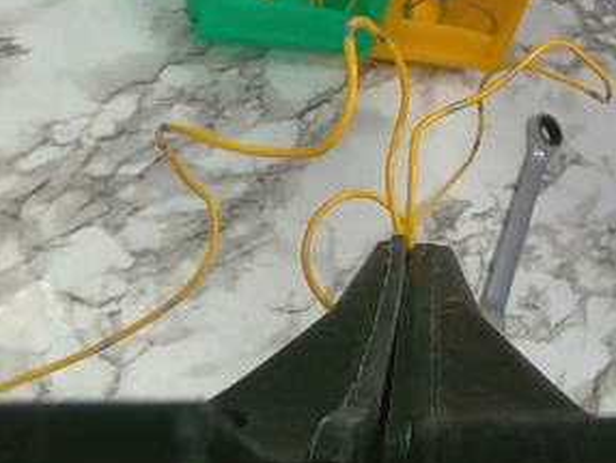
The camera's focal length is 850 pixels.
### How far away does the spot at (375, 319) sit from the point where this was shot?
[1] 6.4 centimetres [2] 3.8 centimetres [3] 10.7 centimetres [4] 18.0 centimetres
3

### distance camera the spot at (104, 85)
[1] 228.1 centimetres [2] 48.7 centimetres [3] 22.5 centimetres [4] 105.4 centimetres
2

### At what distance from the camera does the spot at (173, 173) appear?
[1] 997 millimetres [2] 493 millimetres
2

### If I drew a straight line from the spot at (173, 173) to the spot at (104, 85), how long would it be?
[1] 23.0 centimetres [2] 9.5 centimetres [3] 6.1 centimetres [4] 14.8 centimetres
3

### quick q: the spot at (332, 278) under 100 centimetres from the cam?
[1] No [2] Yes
2

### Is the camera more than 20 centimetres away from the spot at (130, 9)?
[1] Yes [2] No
1

